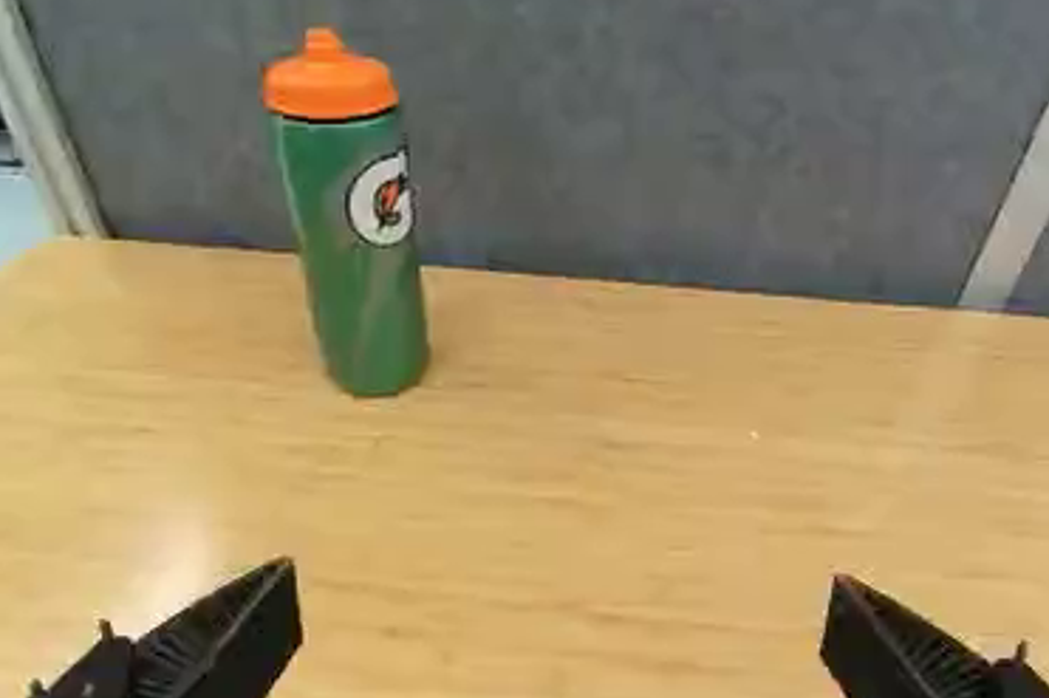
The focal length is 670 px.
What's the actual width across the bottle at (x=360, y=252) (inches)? 2.9 in
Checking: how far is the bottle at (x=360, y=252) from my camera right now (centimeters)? 40.9 cm
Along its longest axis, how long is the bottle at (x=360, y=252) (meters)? 0.225 m
